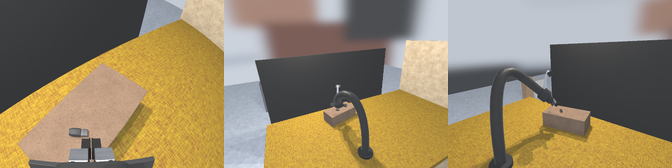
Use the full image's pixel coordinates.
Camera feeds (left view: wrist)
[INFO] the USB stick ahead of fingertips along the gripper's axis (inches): 2
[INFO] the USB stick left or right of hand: left
